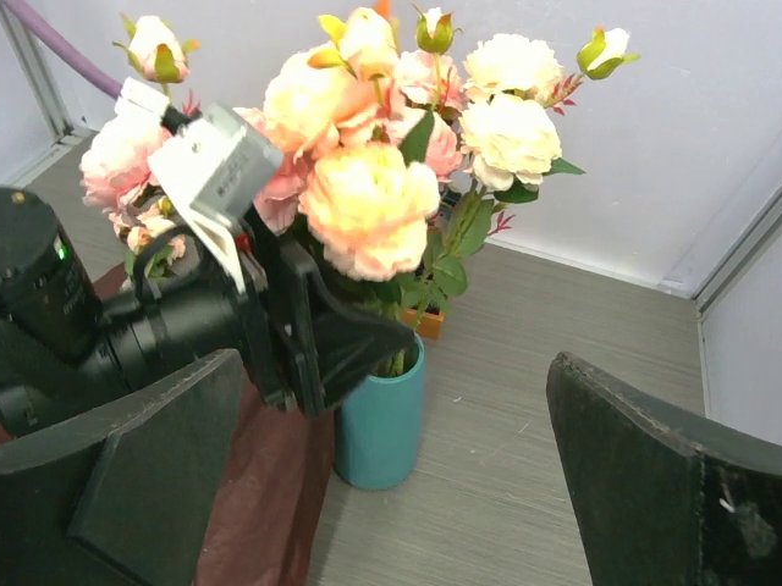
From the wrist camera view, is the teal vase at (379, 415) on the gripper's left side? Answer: yes
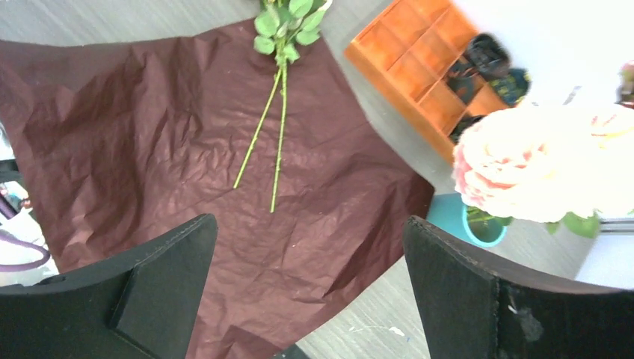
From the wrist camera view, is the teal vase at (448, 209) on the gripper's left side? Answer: no
